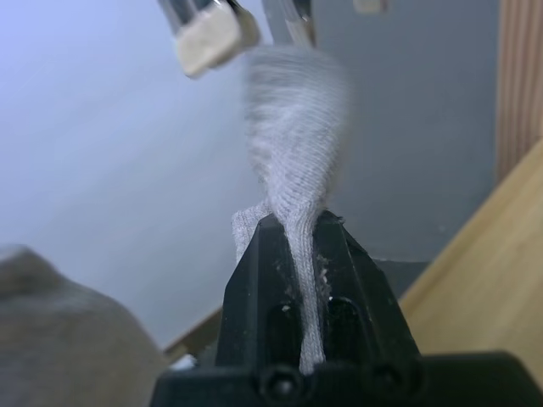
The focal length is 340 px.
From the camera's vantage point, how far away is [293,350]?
0.214 feet

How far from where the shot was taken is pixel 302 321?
7.0 centimetres

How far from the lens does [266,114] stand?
102 mm

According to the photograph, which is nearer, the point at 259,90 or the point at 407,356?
the point at 407,356

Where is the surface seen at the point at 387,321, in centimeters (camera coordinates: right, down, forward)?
(2.0, 2.2, 6.1)

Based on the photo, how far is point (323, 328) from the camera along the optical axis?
6.8 cm

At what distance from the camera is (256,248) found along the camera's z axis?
3.03 inches

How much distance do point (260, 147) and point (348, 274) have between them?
49 mm

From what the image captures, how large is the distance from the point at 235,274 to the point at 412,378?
0.04 metres

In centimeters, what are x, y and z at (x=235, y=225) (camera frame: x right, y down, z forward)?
(-1.4, 0.8, 11.0)

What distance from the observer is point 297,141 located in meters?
0.09

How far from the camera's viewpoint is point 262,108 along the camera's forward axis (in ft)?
0.34

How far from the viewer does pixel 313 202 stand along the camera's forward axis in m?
0.08

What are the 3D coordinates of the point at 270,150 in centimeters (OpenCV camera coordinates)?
(-0.2, -1.5, 9.7)

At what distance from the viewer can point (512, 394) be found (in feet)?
0.15

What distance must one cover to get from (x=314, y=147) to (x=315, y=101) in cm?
1.7

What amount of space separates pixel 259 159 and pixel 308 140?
17 mm

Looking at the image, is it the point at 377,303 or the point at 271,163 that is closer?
the point at 377,303

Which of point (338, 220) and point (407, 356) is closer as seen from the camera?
point (407, 356)

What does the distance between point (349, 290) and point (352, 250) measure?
1.2cm
